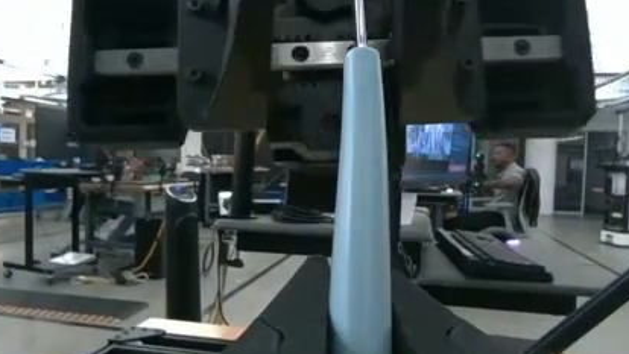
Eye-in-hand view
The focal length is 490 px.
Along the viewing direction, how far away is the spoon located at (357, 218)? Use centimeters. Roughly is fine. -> 9
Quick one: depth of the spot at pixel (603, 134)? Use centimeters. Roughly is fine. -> 503
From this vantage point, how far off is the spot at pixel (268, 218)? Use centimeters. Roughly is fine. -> 109
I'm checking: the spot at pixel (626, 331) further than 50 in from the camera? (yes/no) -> Yes.
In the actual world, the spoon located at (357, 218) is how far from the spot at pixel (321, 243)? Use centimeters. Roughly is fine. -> 92
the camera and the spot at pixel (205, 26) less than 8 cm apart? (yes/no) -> No.
